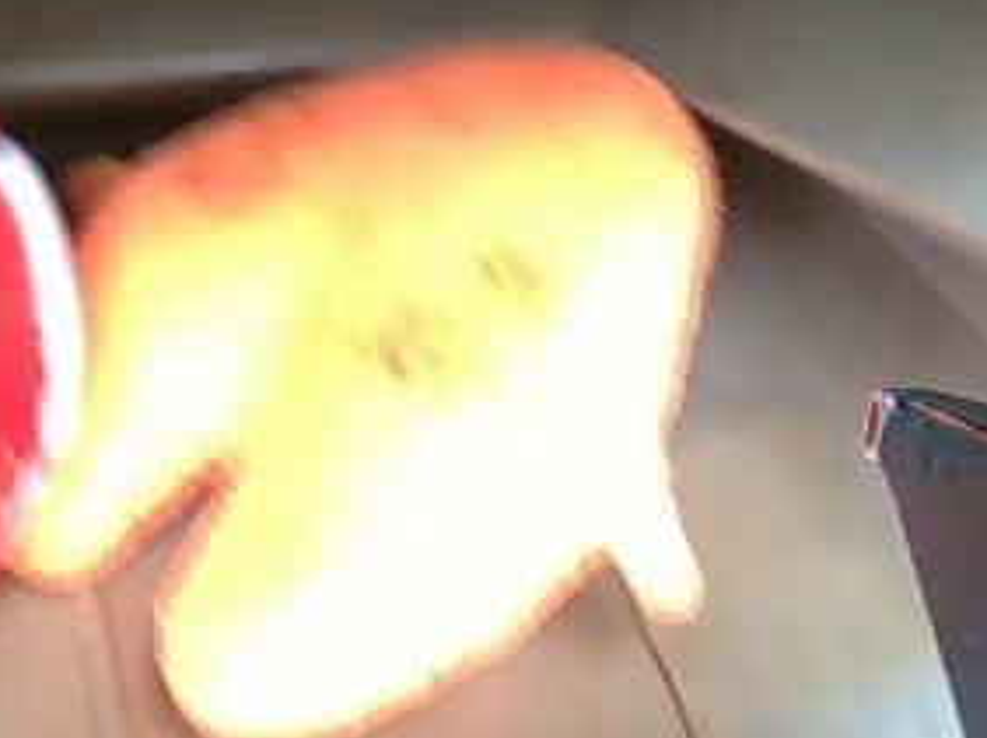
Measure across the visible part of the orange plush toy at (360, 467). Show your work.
Physical span ≈ 9.0 cm
Endpoints: (347, 731), (382, 71)
Span in pixels = √((382 - 347)² + (731 - 71)²) = 661 px
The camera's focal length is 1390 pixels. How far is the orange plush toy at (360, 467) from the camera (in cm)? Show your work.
Distance = focal length × physical span / span in pixels = 1390 × 9.0 / 661 = 18.9 cm
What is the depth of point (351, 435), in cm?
17.2
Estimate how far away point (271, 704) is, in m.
0.17
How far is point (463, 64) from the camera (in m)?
0.20
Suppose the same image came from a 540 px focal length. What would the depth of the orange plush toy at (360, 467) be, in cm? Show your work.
Distance = focal length × physical span / span in pixels = 540 × 9.0 / 661 = 7.4 cm
